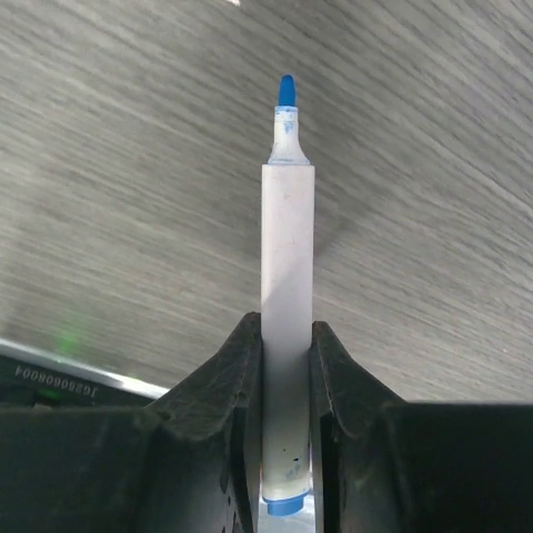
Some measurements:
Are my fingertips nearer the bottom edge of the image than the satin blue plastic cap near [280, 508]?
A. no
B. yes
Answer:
A
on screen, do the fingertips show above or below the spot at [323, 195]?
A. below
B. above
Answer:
A
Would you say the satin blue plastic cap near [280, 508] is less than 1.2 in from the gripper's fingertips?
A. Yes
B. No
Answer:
B
